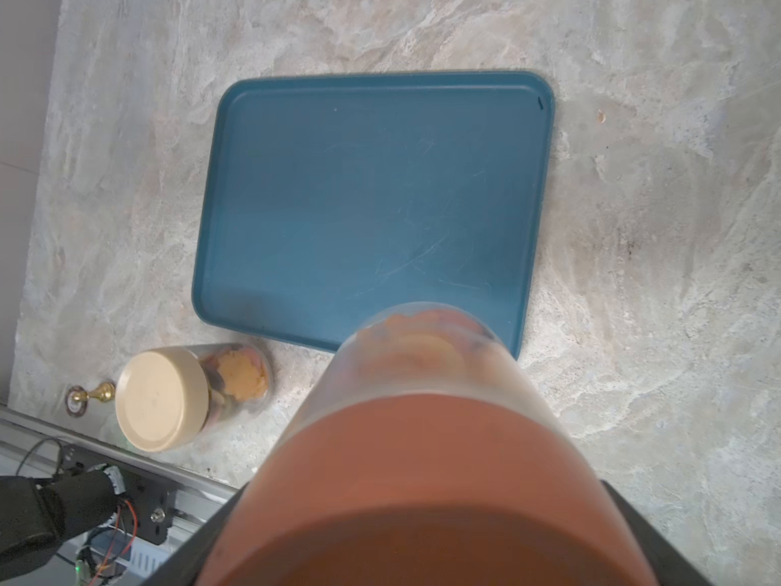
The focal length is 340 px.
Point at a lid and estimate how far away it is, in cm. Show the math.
Pixel: (161, 389)
Opposite edges: (115, 406), (207, 392)
Size in the image = √((207 - 115)² + (406 - 392)²) = 93 px
True size ≈ 8.4 cm
Depth = focal length × true size / size in the image = 340 × 8.4 / 93 = 30.7 cm
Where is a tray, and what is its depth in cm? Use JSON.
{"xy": [373, 197], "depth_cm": 35.8}
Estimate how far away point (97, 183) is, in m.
0.48
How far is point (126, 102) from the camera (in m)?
0.47
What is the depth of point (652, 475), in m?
0.28
